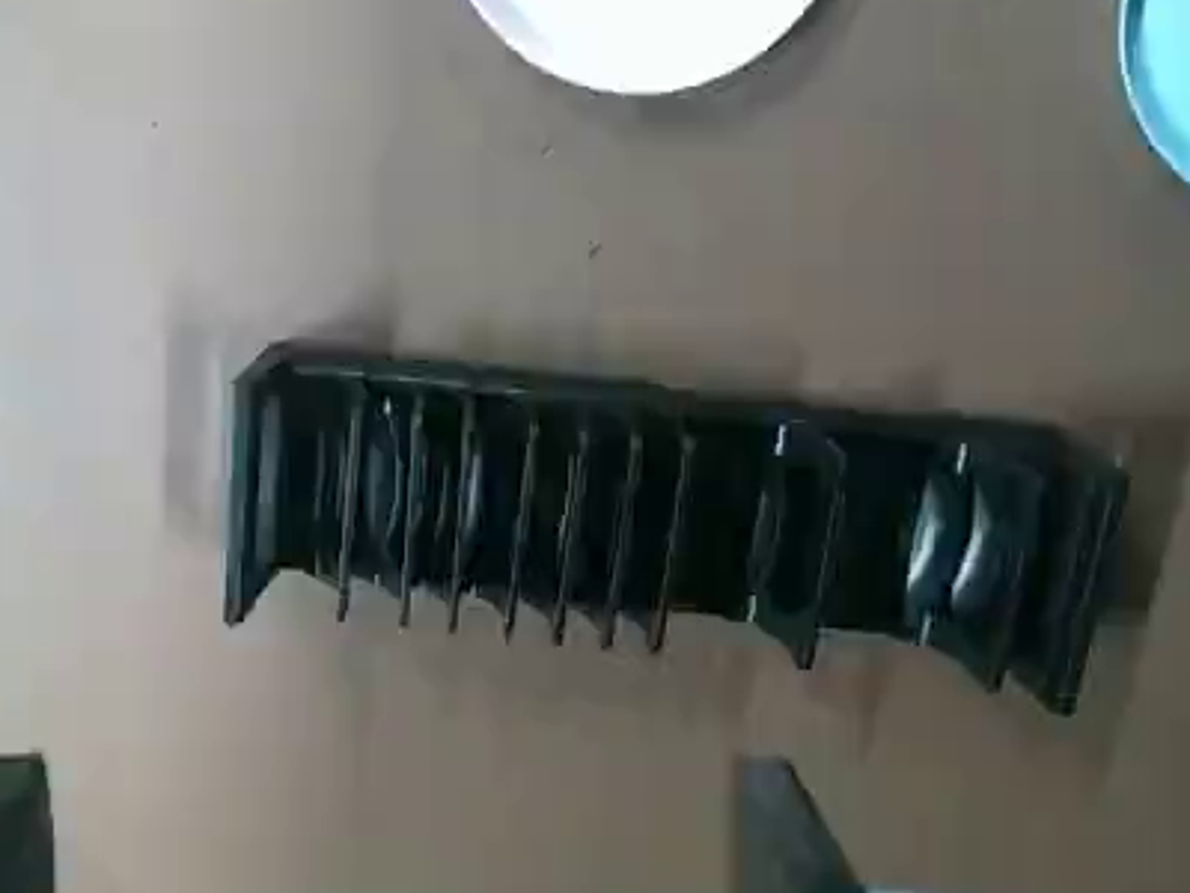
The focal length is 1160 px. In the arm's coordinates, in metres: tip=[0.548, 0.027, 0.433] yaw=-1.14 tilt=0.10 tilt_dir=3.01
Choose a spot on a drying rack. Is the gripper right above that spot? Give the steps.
Drying rack: pixel (667, 525)
Spot straight below the gripper: (494, 299)
Offset right in the image ≈ 0.084 m
Offset up in the image ≈ -0.105 m
Image right, in the arm's axes = (cos(yaw), sin(yaw)) = (cos(-1.14), sin(-1.14)) = (0.418, -0.909)
Image up, in the arm's axes = (-sin(yaw), cos(yaw)) = (0.909, 0.418)
Move = offset right · image right + offset up · image up = 0.084 · (0.418, -0.909) + (-0.105) · (0.909, 0.418) = (-0.060, -0.120) m
Target = tip + move = (0.548, 0.027) + (-0.060, -0.120) = (0.488, -0.093) m
Length of the move = √((-0.060)² + (-0.120)²) = 0.134 m
Lined up (within 0.02 m)? 0.134 ≥ 0.02, so no
